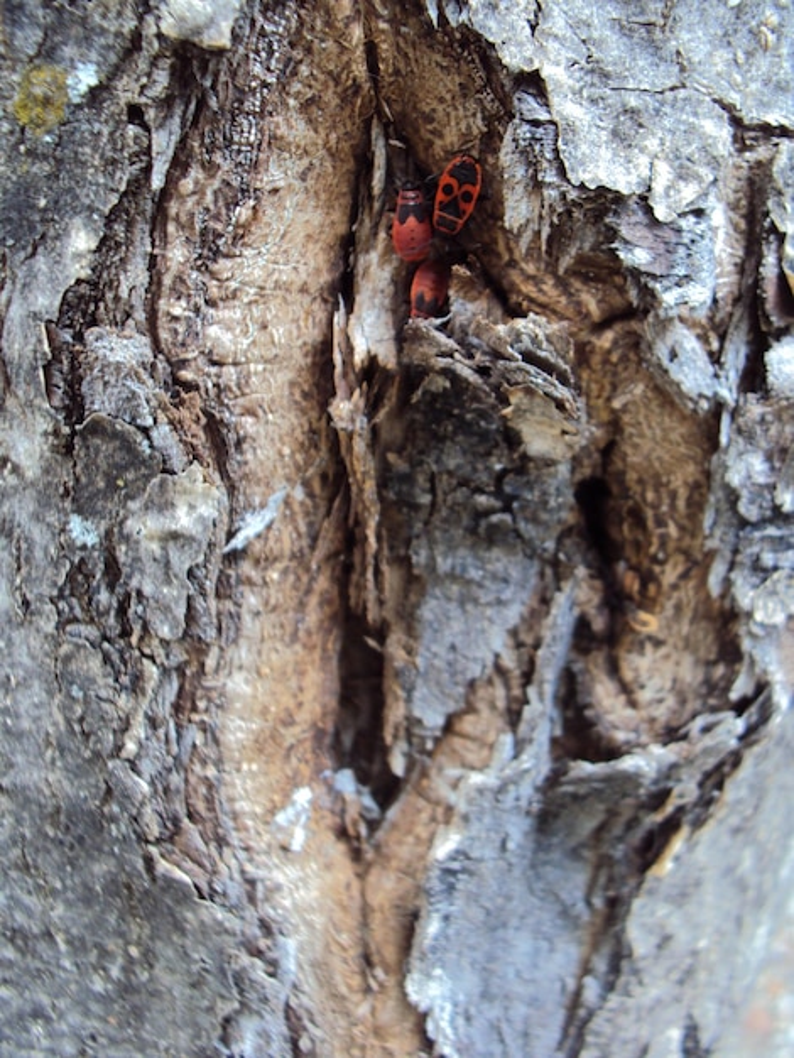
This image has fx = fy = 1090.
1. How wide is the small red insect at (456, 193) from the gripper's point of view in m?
A grasp on the small red insect at (456, 193) requires a jaw opening of about 0.005 m.
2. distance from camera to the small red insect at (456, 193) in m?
From the lens, the small red insect at (456, 193) is about 0.130 m away.
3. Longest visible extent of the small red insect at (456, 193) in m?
The object referred to as the small red insect at (456, 193) is roughly 0.010 m long.
